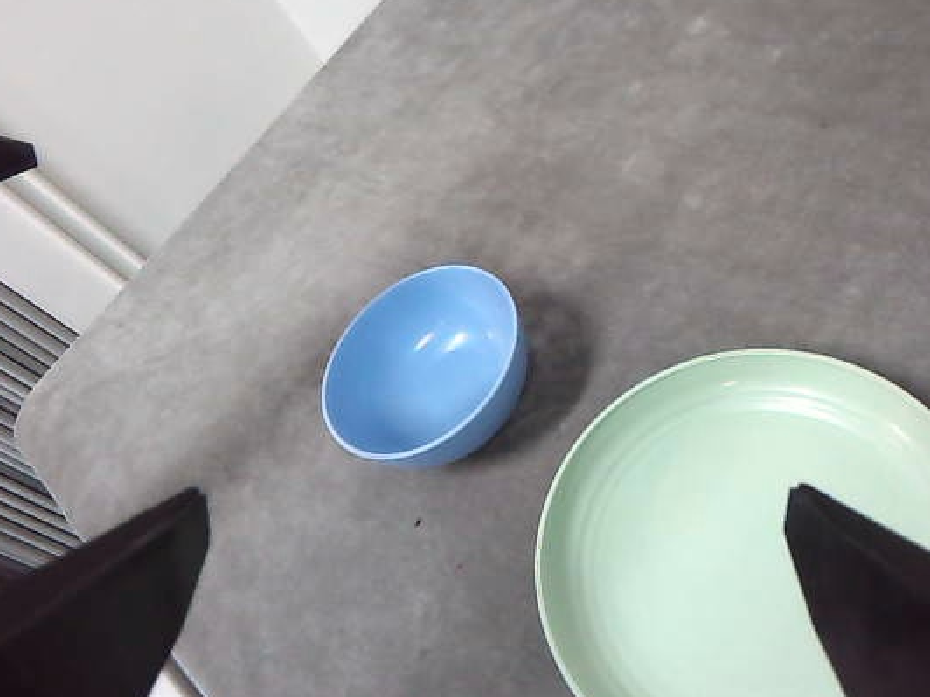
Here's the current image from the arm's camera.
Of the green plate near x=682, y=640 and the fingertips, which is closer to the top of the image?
the fingertips

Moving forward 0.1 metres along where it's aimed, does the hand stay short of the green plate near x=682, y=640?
yes

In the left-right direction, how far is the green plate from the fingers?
right 0.084 metres

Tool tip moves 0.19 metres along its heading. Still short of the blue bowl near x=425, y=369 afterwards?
yes

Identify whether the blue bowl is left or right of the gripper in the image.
left

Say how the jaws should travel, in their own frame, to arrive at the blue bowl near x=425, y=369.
left 0.048 metres, down 0.149 metres and forward 0.379 metres

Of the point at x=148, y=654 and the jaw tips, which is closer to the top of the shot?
the jaw tips

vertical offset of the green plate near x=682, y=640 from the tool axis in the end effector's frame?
down 0.194 metres

